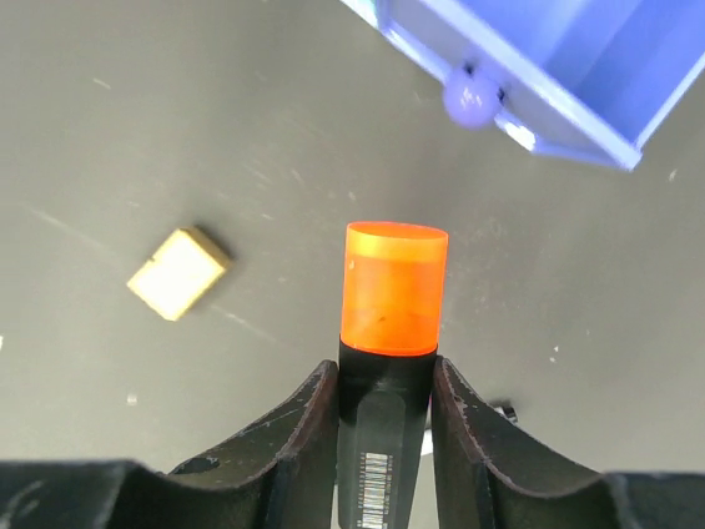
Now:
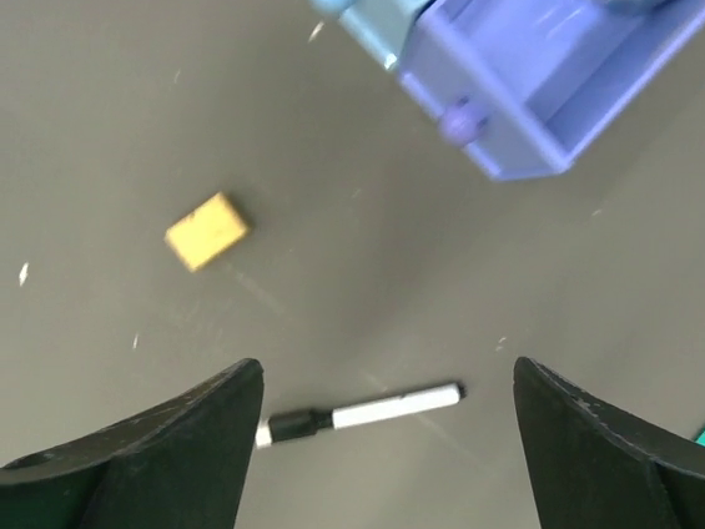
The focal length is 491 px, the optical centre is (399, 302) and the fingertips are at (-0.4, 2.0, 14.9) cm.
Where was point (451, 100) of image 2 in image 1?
[456, 61]
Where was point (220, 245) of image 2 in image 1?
[200, 286]
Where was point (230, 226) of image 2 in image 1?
[202, 265]
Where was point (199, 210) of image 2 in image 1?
[159, 251]
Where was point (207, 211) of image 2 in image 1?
[170, 250]
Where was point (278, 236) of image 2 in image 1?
[266, 262]
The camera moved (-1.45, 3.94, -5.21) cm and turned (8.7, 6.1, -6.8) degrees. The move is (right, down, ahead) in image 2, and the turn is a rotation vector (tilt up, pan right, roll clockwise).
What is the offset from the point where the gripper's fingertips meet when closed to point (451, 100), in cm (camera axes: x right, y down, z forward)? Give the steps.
In image 1: (456, 61)
Lens distortion: small
Without the rotation = (456, 61) rotated by (-8.7, -6.1, 6.8) degrees = (424, 154)
Disparity in y = 154 - 100 = 54 px
Pixels from centre = 154 - 302 = -148 px
Depth = (focal length * move down - pixels from centre * move ahead) / disparity = (491 * 3.94 - (-148) * (-5.21)) / 54 = (1934.54 - 771.08) / 54 = 1163.46 / 54 = 21.5 cm
Right of the camera = (x - centre x) * depth / focal length = (451 - 399) * 21.5 / 491 = 2.3 cm
Down from the camera = (y - centre y) * depth / focal length = (100 - 302) * 21.5 / 491 = -8.8 cm
From the fingertips = (right, down, depth) - fingertips = (2.3, -8.8, 21.5) - (-0.4, 2.0, 14.9) = (2.7, -10.8, 6.6) cm
Is that point where the fingertips would close? no
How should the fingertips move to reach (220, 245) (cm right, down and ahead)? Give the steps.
In image 1: (200, 286)
Lens distortion: small
Without the rotation = (200, 286) rotated by (-8.7, -6.1, 6.8) degrees = (134, 334)
Disparity in y = 334 - 245 = 89 px
Pixels from centre = 334 - 302 = 32 px
Depth = (focal length * move down - pixels from centre * move ahead) / disparity = (491 * 3.94 - 32 * (-5.21)) / 89 = (1934.54 - (-166.72)) / 89 = 2101.26 / 89 = 23.6 cm
Right of the camera = (x - centre x) * depth / focal length = (220 - 399) * 23.6 / 491 = -8.6 cm
Down from the camera = (y - centre y) * depth / focal length = (245 - 302) * 23.6 / 491 = -2.7 cm
From the fingertips = (right, down, depth) - fingertips = (-8.6, -2.7, 23.6) - (-0.4, 2.0, 14.9) = (-8.2, -4.7, 8.7) cm
Is that point where the fingertips would close? no
